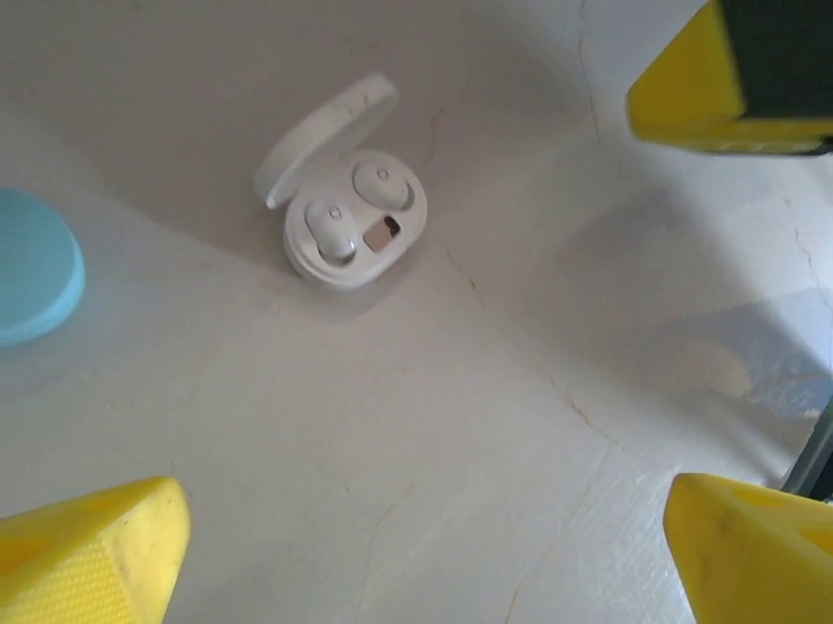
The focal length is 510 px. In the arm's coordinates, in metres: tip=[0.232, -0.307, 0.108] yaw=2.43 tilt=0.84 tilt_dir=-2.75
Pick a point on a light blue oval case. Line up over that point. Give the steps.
Light blue oval case: at (31, 267)
Where the gripper would land: (302, 481)
Error right in the image ≈ -0.080 m
Error up in the image ≈ 0.056 m
Image right, in the arm's axes = (cos(yaw), sin(yaw)) = (cos(2.43), sin(2.43)) = (-0.757, 0.653)
Image up, in the arm's axes = (-sin(yaw), cos(yaw)) = (-0.653, -0.757)
Move = error right * image right + error up * image up = -0.080 * (-0.757, 0.653) + 0.056 * (-0.653, -0.757) = (0.024, -0.095) m
New position = tip + move = (0.232, -0.307) + (0.024, -0.095) = (0.256, -0.402) m
Distance to move = sqrt(0.024^2 + (-0.095)^2) = 0.098 m
Lined up before the move (within 0.02 m)? 0.098 >= 0.02, so no
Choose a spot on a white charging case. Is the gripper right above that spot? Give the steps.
White charging case: at (340, 221)
Where the gripper would land: (302, 481)
Error right in the image ≈ 0.003 m
Error up in the image ≈ 0.086 m
Image right, in the arm's axes = (cos(yaw), sin(yaw)) = (cos(2.43), sin(2.43)) = (-0.757, 0.653)
Image up, in the arm's axes = (-sin(yaw), cos(yaw)) = (-0.653, -0.757)
Move = error right * image right + error up * image up = 0.003 * (-0.757, 0.653) + 0.086 * (-0.653, -0.757) = (-0.058, -0.063) m
New position = tip + move = (0.232, -0.307) + (-0.058, -0.063) = (0.174, -0.370) m
Distance to move = sqrt((-0.058)^2 + (-0.063)^2) = 0.086 m
Lined up (within 0.02 m)? 0.086 >= 0.02, so no
